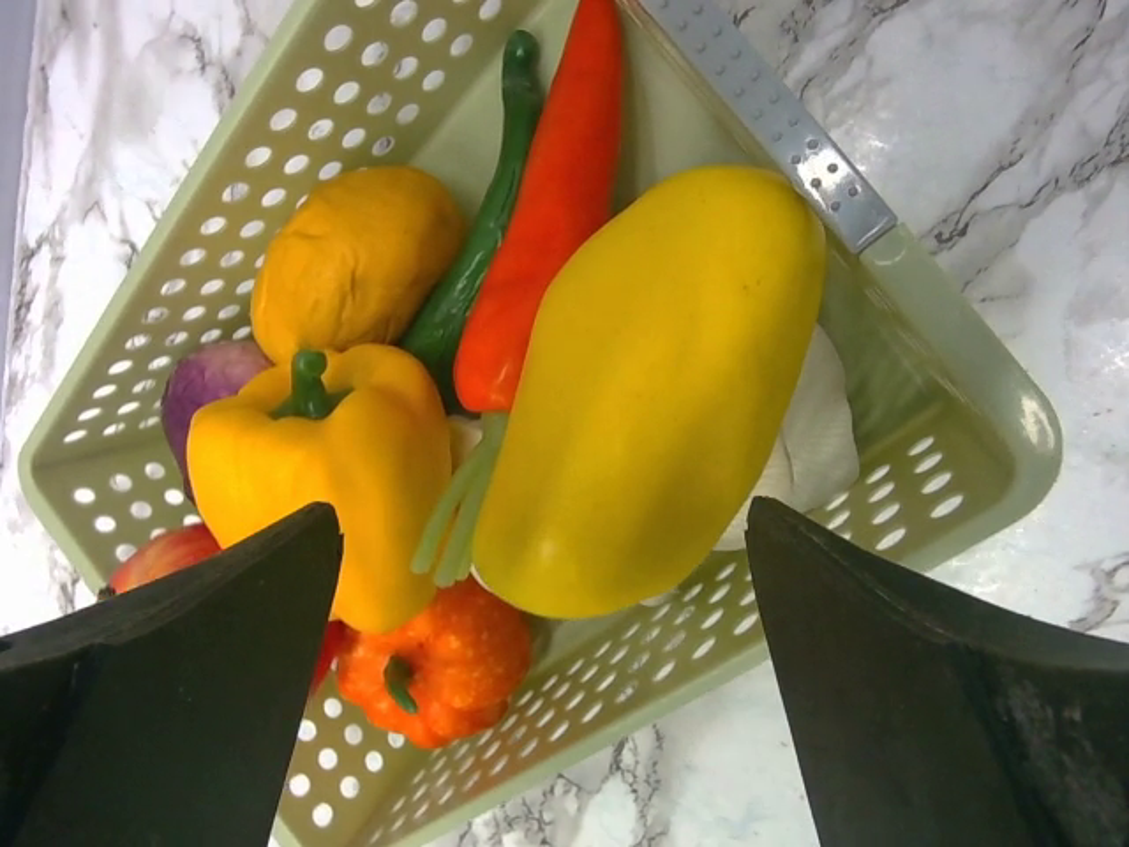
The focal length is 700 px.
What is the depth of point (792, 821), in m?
0.276
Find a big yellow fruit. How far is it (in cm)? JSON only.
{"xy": [653, 389], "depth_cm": 14.3}
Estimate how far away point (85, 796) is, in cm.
7.1
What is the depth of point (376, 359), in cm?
21.4
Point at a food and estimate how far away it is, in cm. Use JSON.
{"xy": [327, 459], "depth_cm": 18.1}
